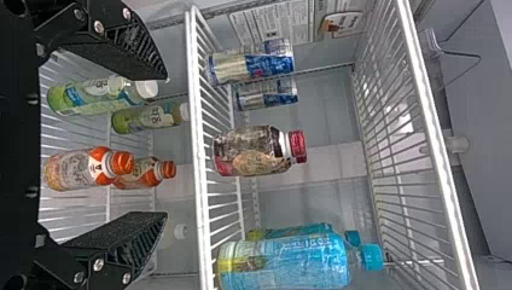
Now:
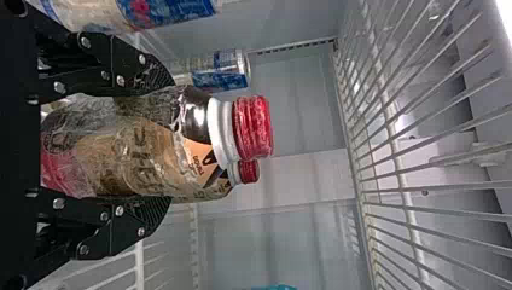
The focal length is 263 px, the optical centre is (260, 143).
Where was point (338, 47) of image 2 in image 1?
[355, 69]
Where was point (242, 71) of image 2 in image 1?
[294, 93]
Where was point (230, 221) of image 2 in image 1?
[278, 192]
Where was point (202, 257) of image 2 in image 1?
[260, 217]
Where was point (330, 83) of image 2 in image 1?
[349, 95]
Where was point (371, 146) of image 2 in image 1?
[377, 140]
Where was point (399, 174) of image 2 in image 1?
[392, 156]
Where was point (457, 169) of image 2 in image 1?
hidden
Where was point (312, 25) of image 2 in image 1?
[337, 56]
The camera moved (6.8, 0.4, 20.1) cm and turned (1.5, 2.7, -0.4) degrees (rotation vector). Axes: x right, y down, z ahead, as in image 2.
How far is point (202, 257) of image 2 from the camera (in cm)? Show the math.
Match in image 1: (260, 217)
Lens distortion: small
With the camera's turn undone = (260, 217) rotated by (-1.5, -2.7, 0.4) degrees = (247, 225)
Parallax in x = 247 - 202 = 45 px
Pixels from centre = 247 - 260 = -13 px
Depth = (focal length × move right - pixels from centre × move ahead) / parallax = (263 × 6.8 - (-13) × 20.1) / 45 = (1788.4 - (-261.3)) / 45 = 2049.7 / 45 = 45.5 cm
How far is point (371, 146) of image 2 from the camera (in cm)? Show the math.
Match in image 1: (377, 140)
Lens distortion: small
With the camera's turn undone = (377, 140) rotated by (-1.5, -2.7, 0.4) degrees = (362, 148)
Parallax in x = 362 - 371 = -9 px, too small to triangulate
Depth by eye ≈ 37.2 cm
